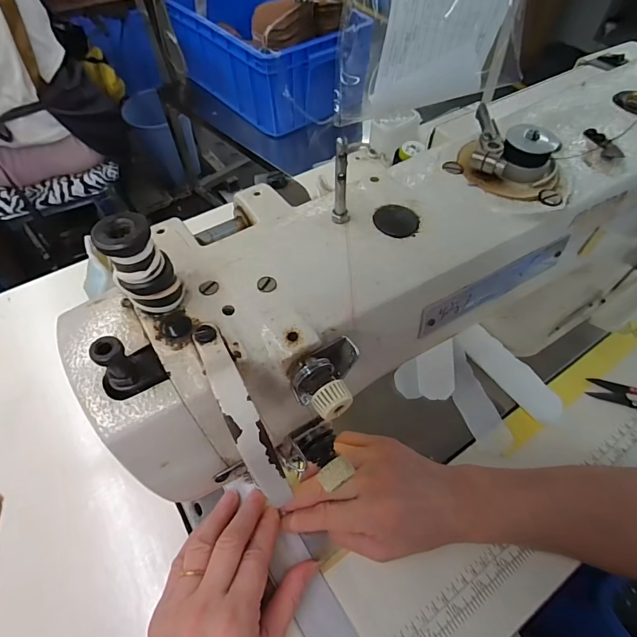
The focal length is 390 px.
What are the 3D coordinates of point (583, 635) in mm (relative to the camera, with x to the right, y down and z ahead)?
(411, 492, 571)

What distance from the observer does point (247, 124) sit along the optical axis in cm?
123.8

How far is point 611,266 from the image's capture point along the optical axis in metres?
0.362

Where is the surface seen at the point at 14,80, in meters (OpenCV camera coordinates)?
(-0.677, -0.529, 0.910)

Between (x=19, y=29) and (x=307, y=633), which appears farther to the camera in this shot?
(x=19, y=29)

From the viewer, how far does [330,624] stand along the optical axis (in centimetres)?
27.0

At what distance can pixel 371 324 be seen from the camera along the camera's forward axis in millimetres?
166

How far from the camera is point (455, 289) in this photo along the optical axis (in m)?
0.182

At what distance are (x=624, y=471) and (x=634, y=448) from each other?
0.074m

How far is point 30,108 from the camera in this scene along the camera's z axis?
3.152 ft

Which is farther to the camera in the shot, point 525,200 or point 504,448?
point 504,448

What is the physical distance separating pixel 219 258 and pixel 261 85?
1083 mm

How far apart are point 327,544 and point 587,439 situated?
25.3 cm

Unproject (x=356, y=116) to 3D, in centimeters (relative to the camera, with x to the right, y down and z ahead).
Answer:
(5.1, -26.8, 52.6)

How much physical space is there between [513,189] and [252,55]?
108.2cm

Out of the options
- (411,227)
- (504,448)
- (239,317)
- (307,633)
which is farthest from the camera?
(504,448)

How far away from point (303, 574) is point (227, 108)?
1333 millimetres

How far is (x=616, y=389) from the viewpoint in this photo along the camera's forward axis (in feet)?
1.215

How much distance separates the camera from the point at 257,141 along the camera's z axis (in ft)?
4.033

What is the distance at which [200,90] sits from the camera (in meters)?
1.337

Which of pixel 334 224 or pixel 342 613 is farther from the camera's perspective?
pixel 342 613

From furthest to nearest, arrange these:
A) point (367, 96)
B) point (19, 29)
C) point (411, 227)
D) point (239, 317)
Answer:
1. point (19, 29)
2. point (367, 96)
3. point (411, 227)
4. point (239, 317)

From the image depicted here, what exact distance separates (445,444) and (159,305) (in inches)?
11.56
